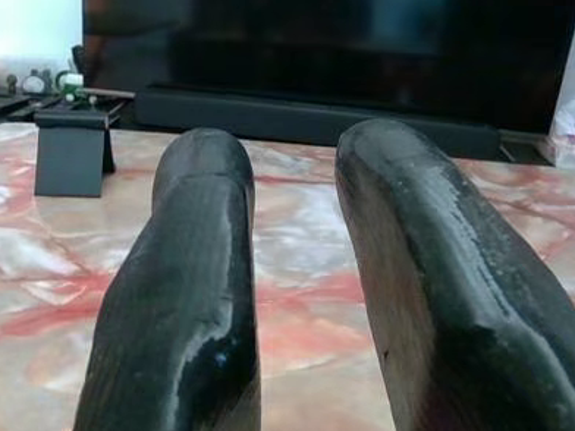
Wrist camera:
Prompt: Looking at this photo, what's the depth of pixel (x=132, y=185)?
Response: 23.1 in

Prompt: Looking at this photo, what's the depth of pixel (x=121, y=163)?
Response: 25.3 in

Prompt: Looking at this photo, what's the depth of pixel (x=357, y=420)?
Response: 12.5 in

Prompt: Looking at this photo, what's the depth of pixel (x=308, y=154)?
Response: 28.8 in

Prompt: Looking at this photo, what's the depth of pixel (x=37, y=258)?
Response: 17.0 in

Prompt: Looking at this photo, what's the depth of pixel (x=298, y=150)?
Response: 29.4 in

